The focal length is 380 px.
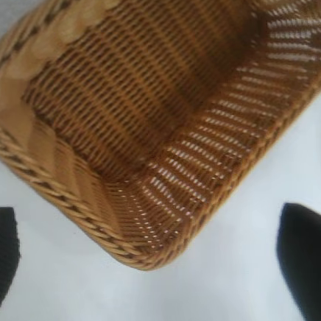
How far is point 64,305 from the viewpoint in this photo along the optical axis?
1.189 ft

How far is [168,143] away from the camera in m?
0.36

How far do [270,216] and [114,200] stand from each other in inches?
8.82

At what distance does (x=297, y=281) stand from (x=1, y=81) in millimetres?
180

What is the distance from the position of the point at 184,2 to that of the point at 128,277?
270mm

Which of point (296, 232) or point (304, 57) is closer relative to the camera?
point (296, 232)

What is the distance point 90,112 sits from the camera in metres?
0.32

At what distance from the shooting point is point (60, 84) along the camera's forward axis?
1.001 feet

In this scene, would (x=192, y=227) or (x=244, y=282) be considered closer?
(x=192, y=227)

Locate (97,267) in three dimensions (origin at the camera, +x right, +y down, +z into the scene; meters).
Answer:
(-0.061, 0.104, 0.370)

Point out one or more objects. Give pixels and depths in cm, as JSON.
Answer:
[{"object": "basket", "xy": [134, 258], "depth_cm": 27.2}]

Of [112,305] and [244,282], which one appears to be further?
[244,282]

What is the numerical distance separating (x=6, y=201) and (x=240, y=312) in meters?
0.32

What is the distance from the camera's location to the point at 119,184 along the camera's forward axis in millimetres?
350

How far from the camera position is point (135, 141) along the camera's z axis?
346 mm

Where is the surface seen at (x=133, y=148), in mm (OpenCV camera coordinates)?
(-25, -10, 347)

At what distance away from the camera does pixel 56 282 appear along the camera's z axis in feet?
1.16

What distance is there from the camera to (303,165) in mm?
472
